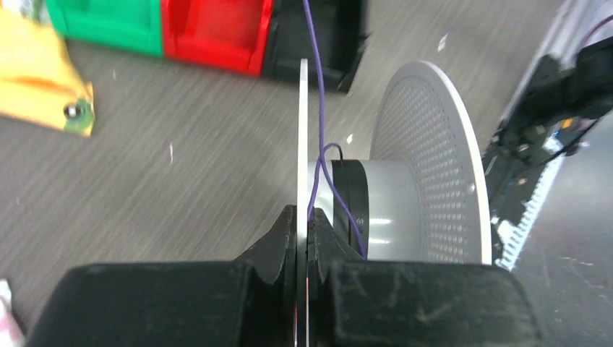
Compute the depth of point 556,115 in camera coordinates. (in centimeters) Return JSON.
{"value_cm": 46.9}
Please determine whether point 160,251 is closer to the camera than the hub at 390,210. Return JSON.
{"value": false}
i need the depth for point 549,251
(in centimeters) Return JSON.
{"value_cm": 49.3}
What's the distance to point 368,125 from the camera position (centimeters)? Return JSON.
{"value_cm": 46.1}
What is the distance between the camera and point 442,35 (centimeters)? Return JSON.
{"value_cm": 50.9}
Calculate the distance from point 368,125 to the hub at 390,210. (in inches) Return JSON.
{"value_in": 12.3}
